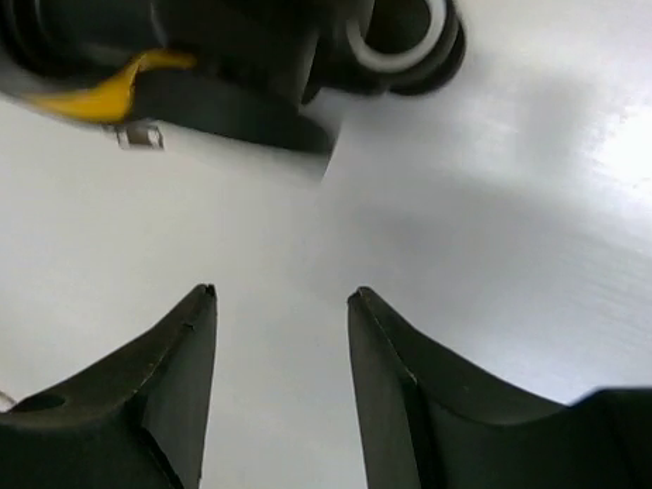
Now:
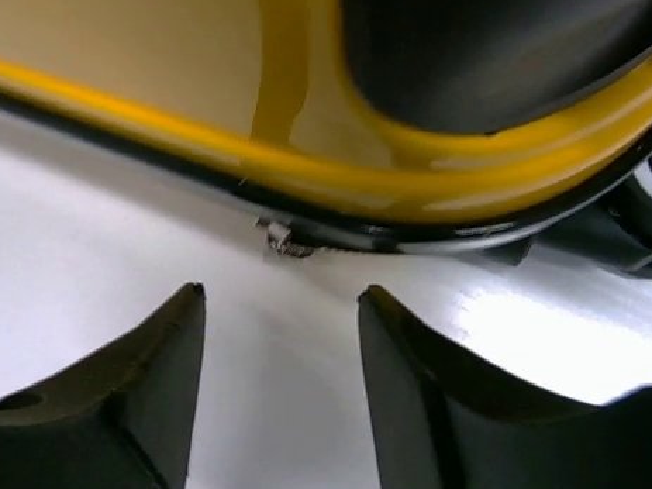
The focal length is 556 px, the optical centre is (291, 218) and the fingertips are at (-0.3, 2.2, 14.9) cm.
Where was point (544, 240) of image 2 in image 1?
[326, 84]
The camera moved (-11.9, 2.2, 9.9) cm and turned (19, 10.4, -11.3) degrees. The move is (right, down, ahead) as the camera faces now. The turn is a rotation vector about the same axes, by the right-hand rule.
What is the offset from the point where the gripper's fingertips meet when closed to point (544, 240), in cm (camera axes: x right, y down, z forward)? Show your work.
Same point in image 1: (326, 84)
Lens distortion: small
Without the rotation = (326, 84) rotated by (-19, -10.4, 11.3) degrees = (232, 270)
Parallax in x = 232 - 544 = -312 px
Pixels from centre = 232 - 291 = -59 px
Depth = (focal length · move right - pixels from centre · move ahead) / parallax = (556 · (-11.9) - (-59) · 9.9) / (-312) = (-6616.4 - (-584.1)) / (-312) = -6032.3 / (-312) = 19.3 cm
Right of the camera = (x - centre x) · depth / focal length = (544 - 291) · 19.3 / 556 = 8.8 cm
Down from the camera = (y - centre y) · depth / focal length = (240 - 218) · 19.3 / 556 = 0.8 cm
From the fingertips = (right, down, depth) - fingertips = (8.8, 0.8, 19.3) - (-0.3, 2.2, 14.9) = (9.1, -1.4, 4.4) cm
Between the fingers? no
